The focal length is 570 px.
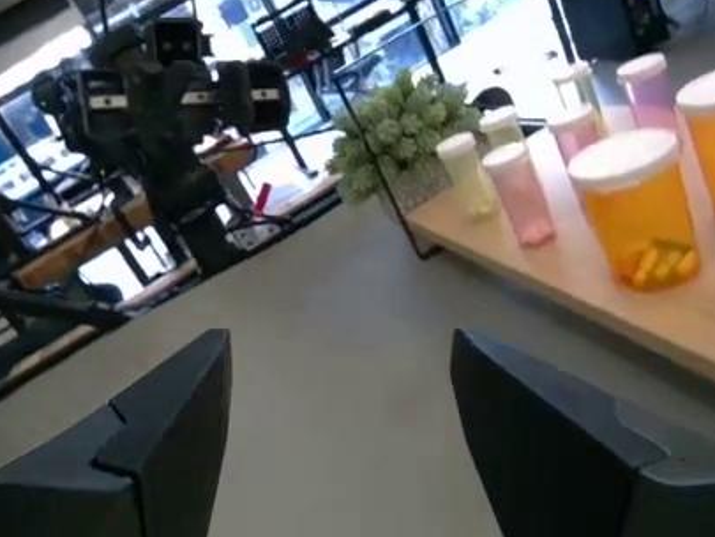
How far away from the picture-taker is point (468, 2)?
3719mm

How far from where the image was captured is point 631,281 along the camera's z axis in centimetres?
28.7

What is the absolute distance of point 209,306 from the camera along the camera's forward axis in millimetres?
640

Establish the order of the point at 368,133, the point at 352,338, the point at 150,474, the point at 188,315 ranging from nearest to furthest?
the point at 150,474, the point at 352,338, the point at 368,133, the point at 188,315

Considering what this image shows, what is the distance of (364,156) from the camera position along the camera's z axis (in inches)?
21.05

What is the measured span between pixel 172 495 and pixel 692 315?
254mm

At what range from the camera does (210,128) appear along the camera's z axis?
1.683ft

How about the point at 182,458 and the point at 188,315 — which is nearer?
the point at 182,458

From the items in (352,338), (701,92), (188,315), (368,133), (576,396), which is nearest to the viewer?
(576,396)

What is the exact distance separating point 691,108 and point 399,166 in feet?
0.895

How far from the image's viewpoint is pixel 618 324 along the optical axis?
0.283 meters

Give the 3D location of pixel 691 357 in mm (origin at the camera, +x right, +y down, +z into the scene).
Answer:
(135, 36, 247)

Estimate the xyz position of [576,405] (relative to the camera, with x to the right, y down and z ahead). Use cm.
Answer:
(2.8, 1.8, 7.8)

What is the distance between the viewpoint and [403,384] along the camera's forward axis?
382 mm

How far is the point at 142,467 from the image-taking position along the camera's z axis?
0.186 ft

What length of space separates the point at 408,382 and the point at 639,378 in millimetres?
135

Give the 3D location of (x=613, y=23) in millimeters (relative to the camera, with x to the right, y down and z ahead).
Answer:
(1410, -1359, 3315)

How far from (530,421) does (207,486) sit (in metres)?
0.048

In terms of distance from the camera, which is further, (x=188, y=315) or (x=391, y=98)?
(x=188, y=315)

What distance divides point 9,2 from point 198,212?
2733mm

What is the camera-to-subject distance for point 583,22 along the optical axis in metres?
3.451

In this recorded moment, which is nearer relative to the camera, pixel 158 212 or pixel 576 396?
pixel 576 396

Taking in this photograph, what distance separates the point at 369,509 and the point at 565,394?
249 millimetres
